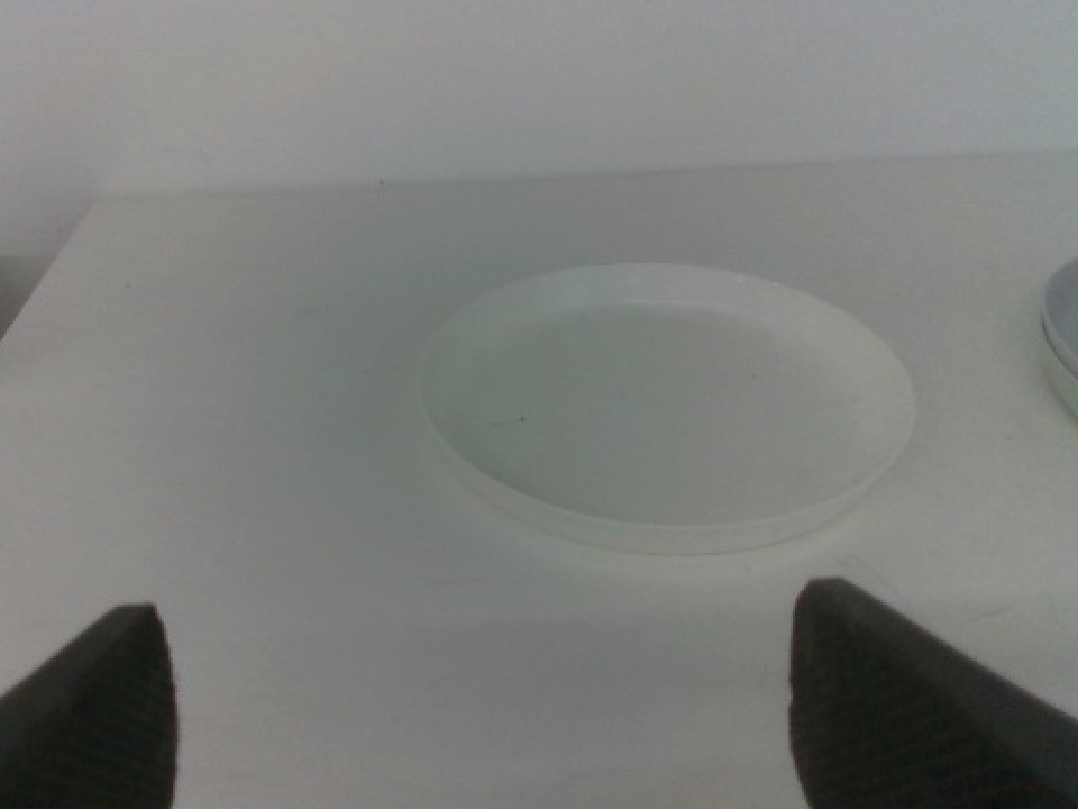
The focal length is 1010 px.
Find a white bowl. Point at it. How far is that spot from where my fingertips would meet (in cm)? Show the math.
Where the fingertips would meet: at (501, 654), depth ≈ 11.9 cm
White bowl: at (670, 407), depth ≈ 40.6 cm
Ahead = object depth - fingertip depth = 40.6 - 11.9 = 28.7 cm
Right of the fingertips ≈ 7.7 cm
Down from the fingertips ≈ -2.9 cm
Distance = √(ahead² + right² + down²) = √(28.7² + 7.7² + (-2.9)²) = 29.9 cm
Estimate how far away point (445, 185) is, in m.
0.629
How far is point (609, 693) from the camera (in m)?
0.289
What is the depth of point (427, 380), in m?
0.410
